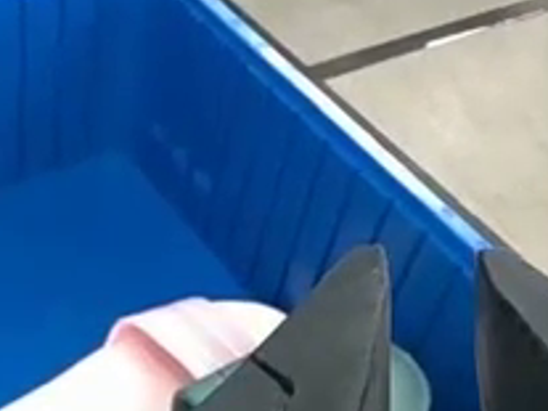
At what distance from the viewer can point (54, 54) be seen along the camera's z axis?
0.693 metres

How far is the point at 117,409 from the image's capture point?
0.532 m

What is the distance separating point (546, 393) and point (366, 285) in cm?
2.2

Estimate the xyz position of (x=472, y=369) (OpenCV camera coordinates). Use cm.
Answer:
(12.5, 10.2, 54.0)

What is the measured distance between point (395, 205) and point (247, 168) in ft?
0.501

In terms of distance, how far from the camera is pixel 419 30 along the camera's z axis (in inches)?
107.43

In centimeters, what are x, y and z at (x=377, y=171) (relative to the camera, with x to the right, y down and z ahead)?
(6.9, -2.3, 56.1)

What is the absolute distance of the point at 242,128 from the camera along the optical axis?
25.88 inches

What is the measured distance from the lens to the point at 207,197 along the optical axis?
724 millimetres

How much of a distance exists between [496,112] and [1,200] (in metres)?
1.976

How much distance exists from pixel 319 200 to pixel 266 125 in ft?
0.227

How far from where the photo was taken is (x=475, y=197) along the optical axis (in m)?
2.202

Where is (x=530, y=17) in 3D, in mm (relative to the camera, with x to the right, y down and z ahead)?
(914, -668, 2948)

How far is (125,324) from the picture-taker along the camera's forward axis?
0.565 metres

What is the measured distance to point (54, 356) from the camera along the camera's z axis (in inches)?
25.63

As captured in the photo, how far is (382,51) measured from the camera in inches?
102.84

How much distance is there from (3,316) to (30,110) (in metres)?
0.166

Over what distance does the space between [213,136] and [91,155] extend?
150 millimetres
